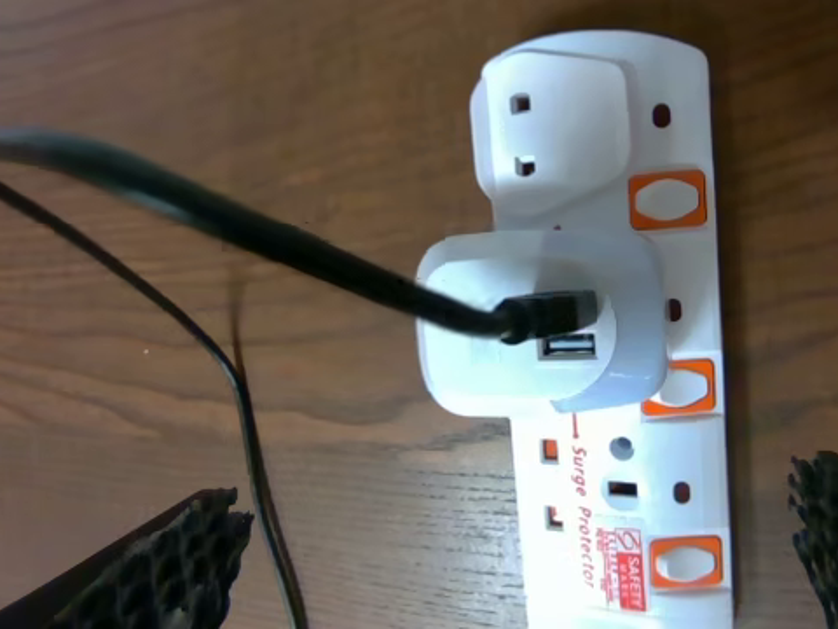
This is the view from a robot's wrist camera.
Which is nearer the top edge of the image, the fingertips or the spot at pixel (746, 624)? the fingertips
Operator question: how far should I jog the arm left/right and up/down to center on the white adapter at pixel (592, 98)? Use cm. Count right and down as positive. (+2.8, -5.9)
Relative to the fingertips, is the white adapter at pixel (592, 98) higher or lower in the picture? higher
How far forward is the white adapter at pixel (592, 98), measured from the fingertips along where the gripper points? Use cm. 10.3
